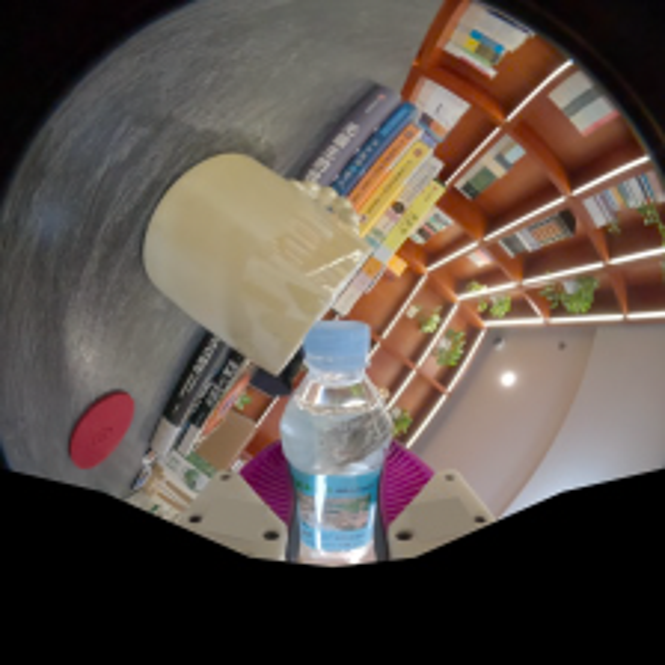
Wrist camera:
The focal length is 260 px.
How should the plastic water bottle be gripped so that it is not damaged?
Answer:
Gently, without squeezing it.
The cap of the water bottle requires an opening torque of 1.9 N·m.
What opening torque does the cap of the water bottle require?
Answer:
1.9 N·m
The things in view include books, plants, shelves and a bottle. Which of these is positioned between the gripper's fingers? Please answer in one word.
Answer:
Bottle
Is the gap between the camera and the spot near <253, 244> smaller than 6 centimeters? Answer yes or no.
Answer:
No
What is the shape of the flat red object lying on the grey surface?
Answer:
The flat red object is round.
Roughly how much farther back than the spot at <506, 271> is the spot at <500, 414>? No need to be exact.
Answer:
Around 27 centimeters, I think.
